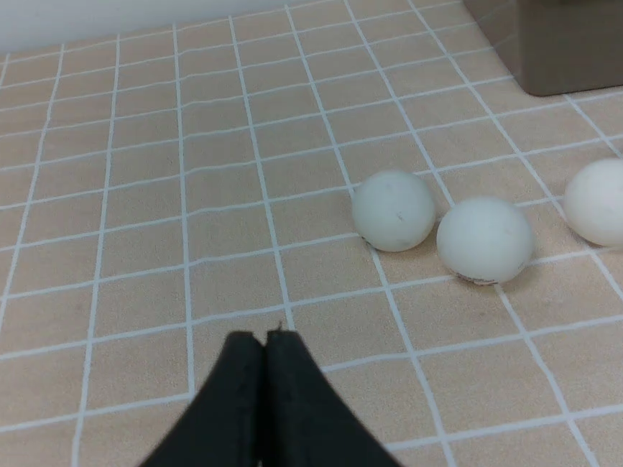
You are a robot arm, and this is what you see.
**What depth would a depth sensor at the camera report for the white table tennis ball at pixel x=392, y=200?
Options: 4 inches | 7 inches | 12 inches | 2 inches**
12 inches

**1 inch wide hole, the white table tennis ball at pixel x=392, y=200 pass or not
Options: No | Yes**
No

